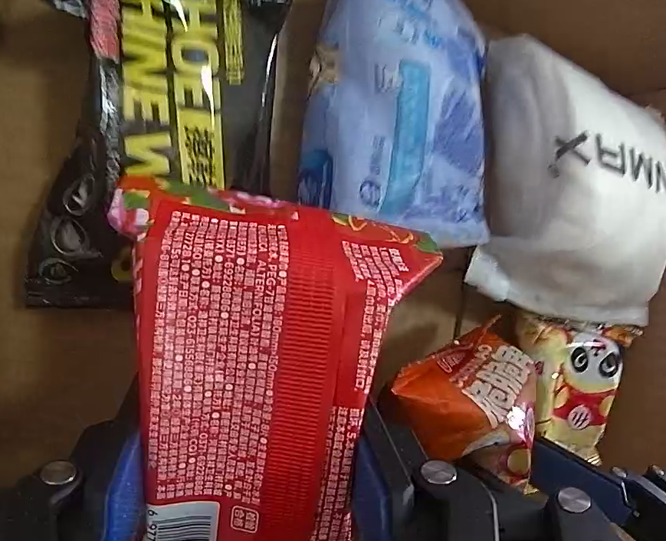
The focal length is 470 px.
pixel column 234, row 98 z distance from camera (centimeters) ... 13
